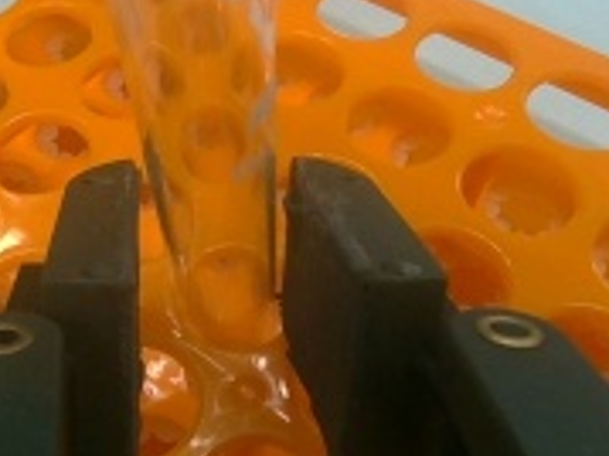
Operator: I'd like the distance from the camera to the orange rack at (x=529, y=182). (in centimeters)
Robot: approx. 13.2 cm
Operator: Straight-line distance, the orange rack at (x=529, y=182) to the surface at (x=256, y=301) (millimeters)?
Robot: approx. 59 mm
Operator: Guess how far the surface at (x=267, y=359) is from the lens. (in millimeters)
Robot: approx. 99 mm
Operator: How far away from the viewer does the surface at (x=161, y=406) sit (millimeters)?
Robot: approx. 100 mm
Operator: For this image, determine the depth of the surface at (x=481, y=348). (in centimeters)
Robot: approx. 7.2 cm
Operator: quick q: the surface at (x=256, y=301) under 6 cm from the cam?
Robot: no
